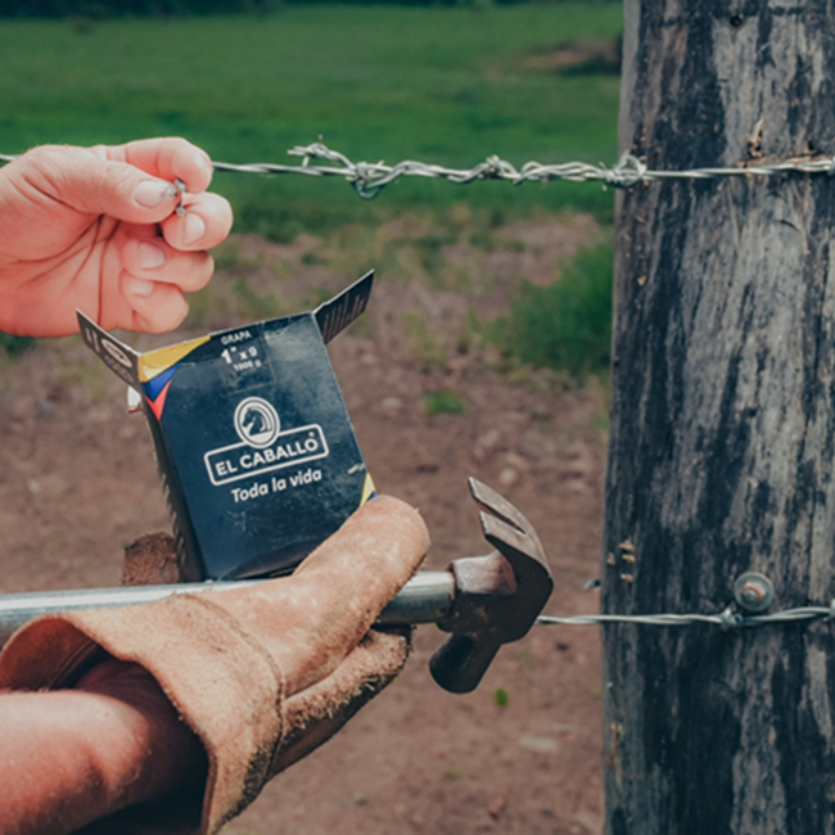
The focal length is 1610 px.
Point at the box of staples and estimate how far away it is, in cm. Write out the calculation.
Location: (251, 437)
Endpoints: (233, 329), (271, 573)
Size in the image = √((271 − 233)² + (573 − 329)²) = 247 px
Real size ≈ 13.4 cm
Depth = focal length × real size / size in the image = 1610 × 13.4 / 247 = 87.3 cm
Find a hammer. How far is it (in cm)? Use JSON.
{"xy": [429, 596], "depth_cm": 87.8}
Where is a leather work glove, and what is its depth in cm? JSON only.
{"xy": [248, 659], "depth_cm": 72.4}
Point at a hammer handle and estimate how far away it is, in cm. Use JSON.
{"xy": [26, 606], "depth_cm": 80.8}
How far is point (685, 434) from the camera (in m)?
1.052
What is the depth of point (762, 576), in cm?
103.4
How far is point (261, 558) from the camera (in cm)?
87.1
